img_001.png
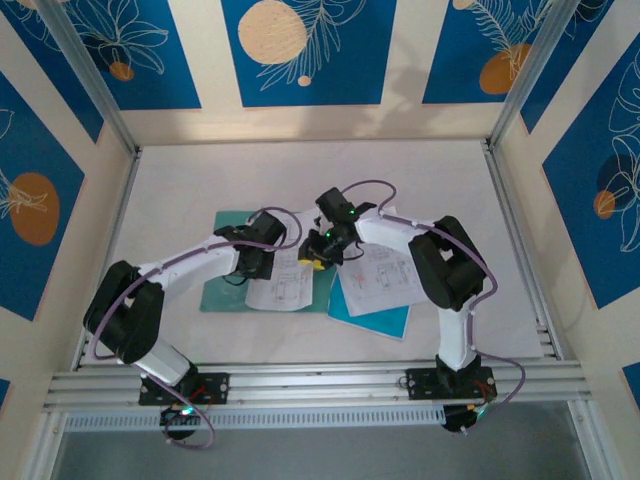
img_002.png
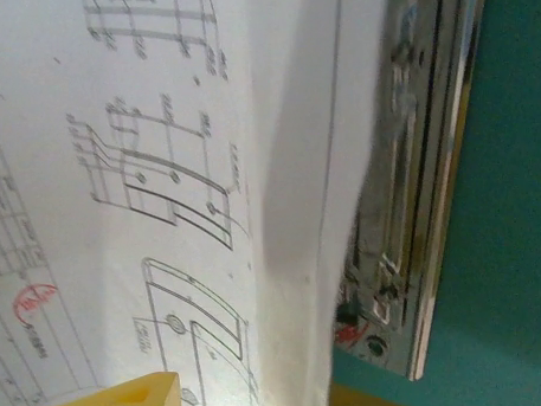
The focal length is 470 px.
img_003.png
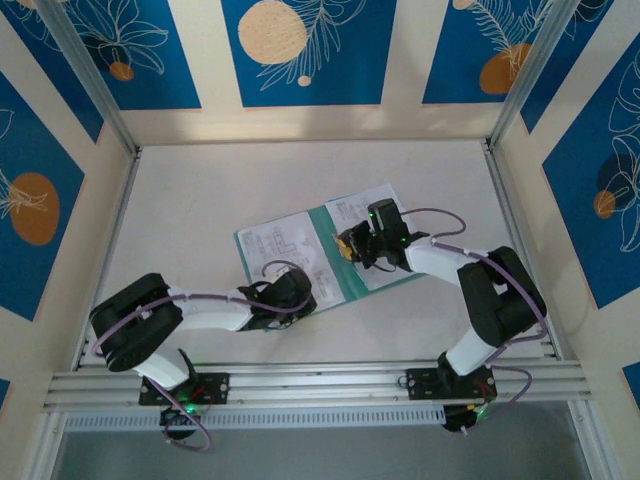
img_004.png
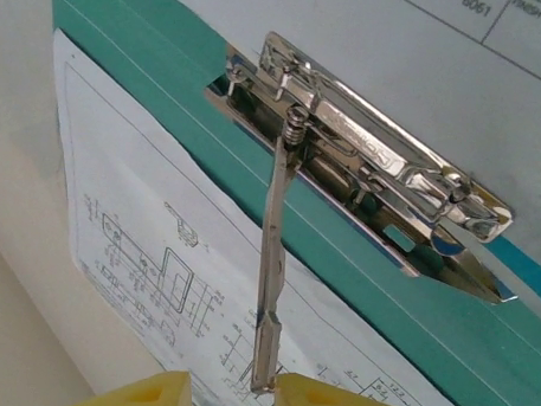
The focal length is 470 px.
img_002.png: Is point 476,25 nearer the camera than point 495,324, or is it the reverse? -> point 476,25
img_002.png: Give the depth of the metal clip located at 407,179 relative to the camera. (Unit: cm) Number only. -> 9.0
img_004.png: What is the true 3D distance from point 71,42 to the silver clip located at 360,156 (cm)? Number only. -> 15.2
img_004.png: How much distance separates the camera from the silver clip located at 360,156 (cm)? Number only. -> 12.5
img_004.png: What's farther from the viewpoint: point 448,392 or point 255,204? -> point 255,204
